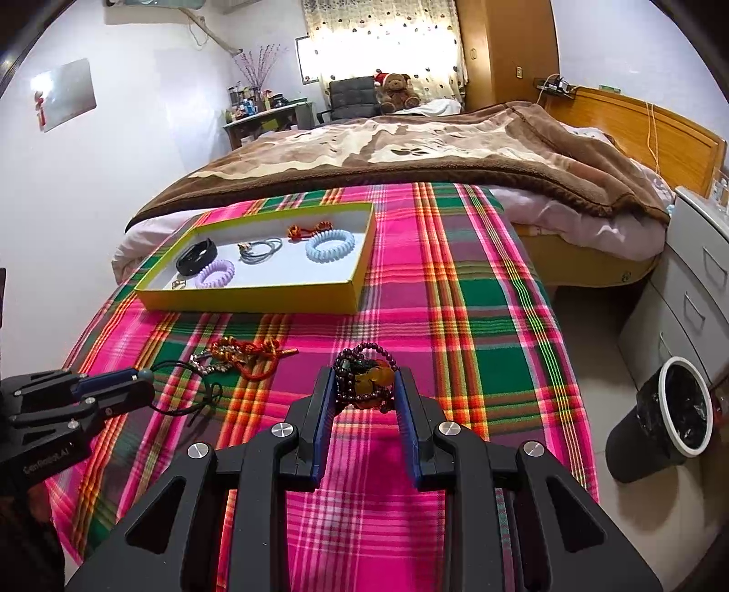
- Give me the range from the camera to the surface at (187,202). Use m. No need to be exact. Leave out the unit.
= 0.64
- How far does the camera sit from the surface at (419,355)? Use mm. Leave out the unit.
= 191
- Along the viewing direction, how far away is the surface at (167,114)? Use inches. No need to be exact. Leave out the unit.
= 50
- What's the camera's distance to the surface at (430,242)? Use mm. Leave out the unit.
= 289
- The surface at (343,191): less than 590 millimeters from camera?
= Yep.
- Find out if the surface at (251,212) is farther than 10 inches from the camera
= Yep.
